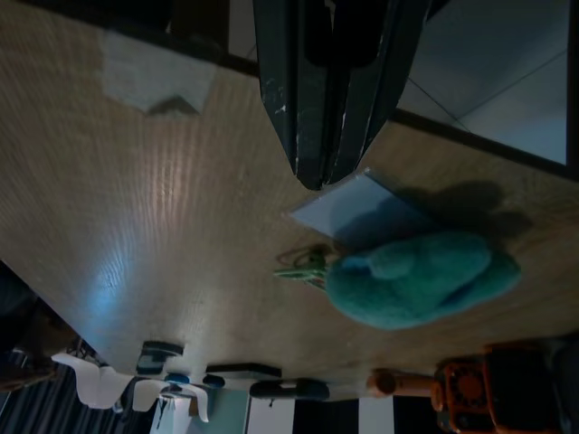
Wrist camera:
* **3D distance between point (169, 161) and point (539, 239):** 23 centimetres.
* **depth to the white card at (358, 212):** 23 centimetres.
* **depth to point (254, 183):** 22 centimetres.
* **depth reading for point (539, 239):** 23 centimetres.
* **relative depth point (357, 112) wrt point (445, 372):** -49 centimetres.
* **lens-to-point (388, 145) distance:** 18 centimetres.
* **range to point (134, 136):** 20 centimetres.
